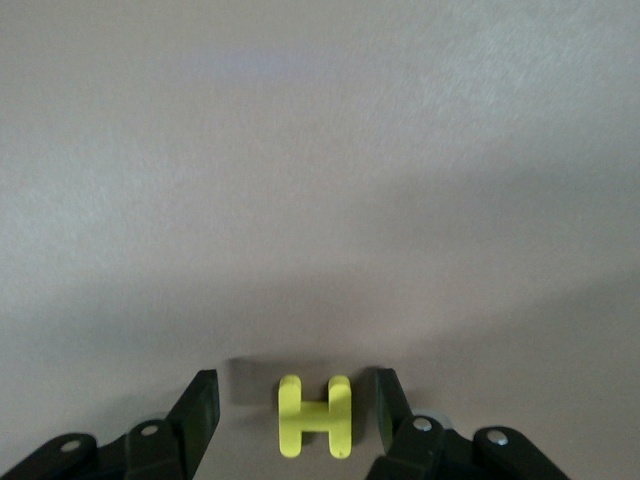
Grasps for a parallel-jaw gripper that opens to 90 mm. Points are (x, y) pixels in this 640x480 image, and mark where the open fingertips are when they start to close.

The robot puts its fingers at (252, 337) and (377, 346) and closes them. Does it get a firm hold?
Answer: No

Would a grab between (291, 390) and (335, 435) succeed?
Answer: No

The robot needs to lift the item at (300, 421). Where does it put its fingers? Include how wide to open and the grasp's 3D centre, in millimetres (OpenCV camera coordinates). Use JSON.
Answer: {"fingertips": [[255, 411], [377, 413]], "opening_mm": 52, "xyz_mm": [-3, 73, 163]}

